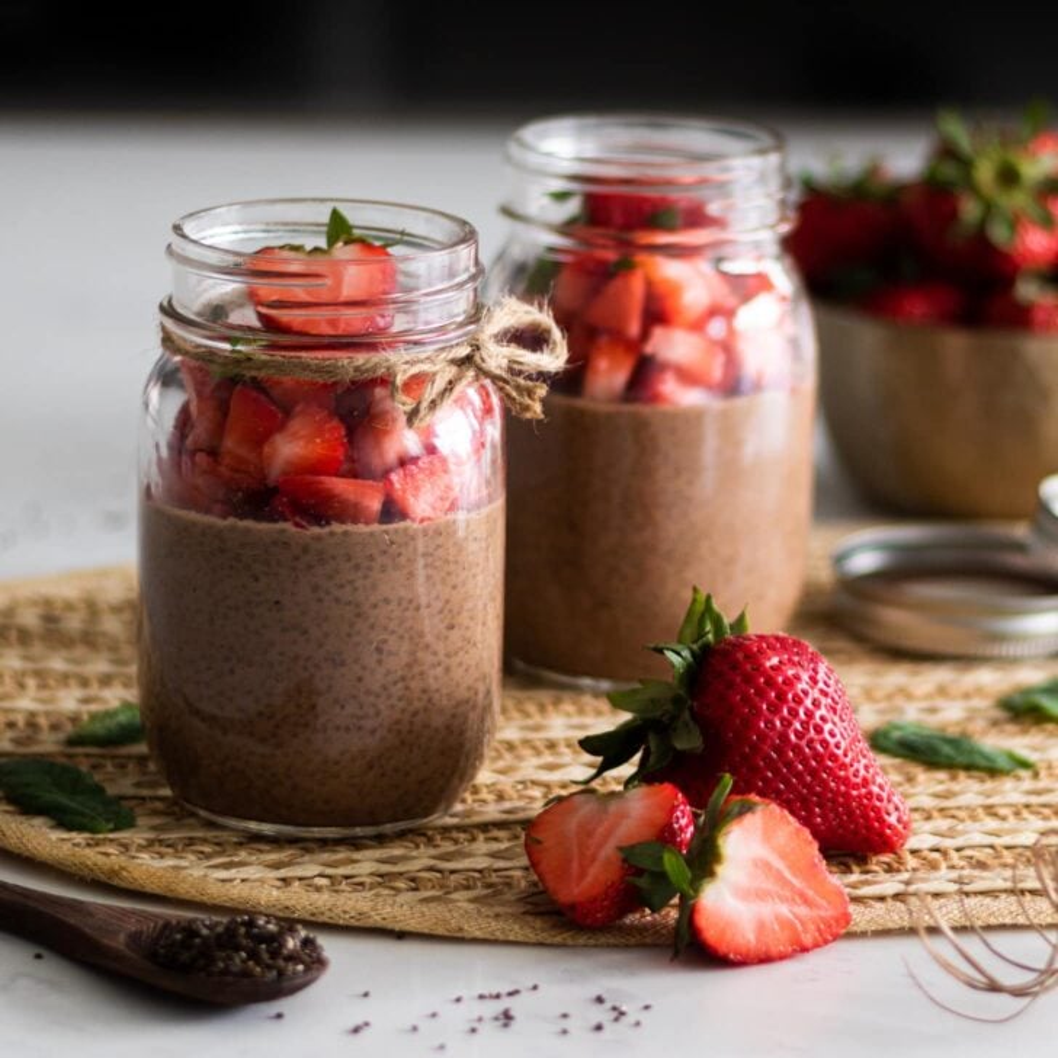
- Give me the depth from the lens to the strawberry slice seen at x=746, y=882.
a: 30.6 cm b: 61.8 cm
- b
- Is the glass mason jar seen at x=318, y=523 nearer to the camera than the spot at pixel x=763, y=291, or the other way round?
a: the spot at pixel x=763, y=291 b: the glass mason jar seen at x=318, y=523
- b
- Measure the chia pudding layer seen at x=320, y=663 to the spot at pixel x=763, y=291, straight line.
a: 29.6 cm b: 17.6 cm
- b
